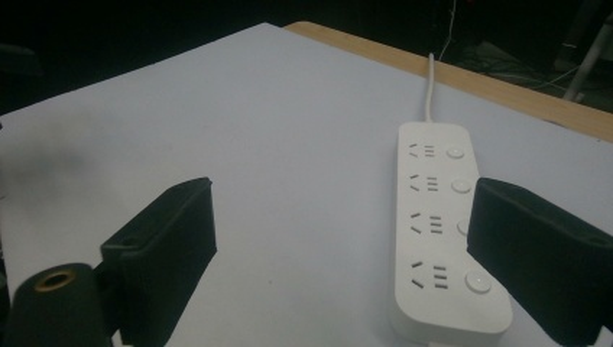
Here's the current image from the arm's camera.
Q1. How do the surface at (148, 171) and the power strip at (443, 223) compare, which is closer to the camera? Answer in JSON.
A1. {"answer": "power strip at (443, 223)"}

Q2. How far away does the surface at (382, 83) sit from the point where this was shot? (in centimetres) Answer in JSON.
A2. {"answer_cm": 44}

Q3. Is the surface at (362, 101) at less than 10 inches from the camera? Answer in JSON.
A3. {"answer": false}

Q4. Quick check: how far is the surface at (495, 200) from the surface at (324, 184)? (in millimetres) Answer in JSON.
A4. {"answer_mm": 228}

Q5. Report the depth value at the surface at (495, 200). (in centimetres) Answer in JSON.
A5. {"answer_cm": 8}

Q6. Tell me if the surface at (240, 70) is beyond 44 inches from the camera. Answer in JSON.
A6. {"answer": false}

